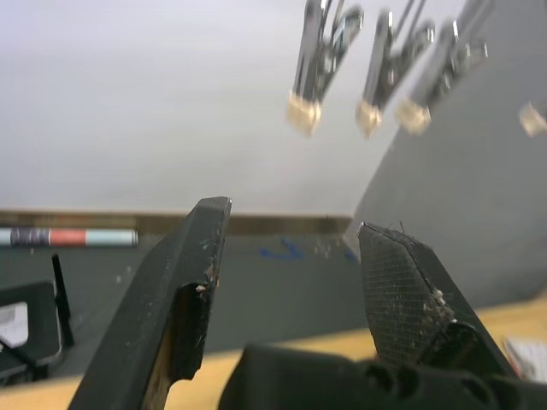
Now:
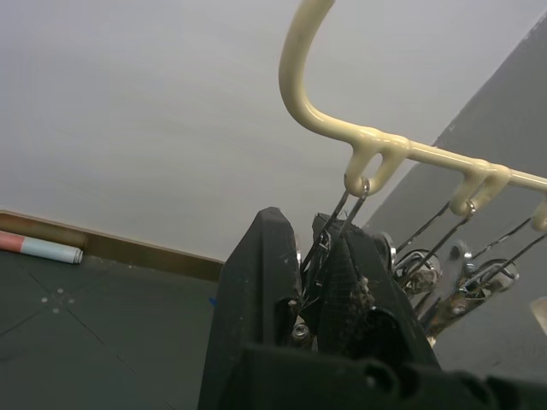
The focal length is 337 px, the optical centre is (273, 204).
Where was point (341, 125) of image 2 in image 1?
moved
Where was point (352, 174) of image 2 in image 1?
moved
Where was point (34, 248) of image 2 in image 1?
[96, 238]
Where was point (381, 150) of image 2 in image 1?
moved
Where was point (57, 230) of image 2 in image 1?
[110, 217]
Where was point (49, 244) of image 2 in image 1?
[107, 232]
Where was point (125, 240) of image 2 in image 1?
[170, 212]
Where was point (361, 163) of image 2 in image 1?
moved
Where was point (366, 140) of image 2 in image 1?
moved
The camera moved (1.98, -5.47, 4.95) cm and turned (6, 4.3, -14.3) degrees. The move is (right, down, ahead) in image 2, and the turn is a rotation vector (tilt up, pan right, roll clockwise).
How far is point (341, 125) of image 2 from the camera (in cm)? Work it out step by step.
In image 1: it moved, so can't triangulate
Depth ≈ 9.1 cm
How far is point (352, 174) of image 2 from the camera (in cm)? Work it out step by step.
In image 1: it moved, so can't triangulate
Depth ≈ 10.0 cm
